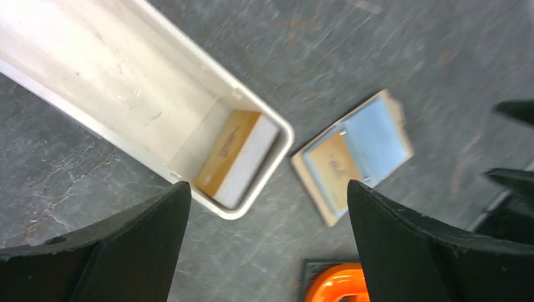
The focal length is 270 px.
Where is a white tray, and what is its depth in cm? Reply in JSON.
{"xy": [97, 53], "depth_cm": 23.2}
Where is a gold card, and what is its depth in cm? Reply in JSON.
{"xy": [330, 157], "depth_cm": 32.1}
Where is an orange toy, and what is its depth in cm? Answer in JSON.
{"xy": [340, 282], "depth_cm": 31.7}
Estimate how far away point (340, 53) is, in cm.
33.4
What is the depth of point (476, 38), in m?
0.433
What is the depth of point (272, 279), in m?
0.313
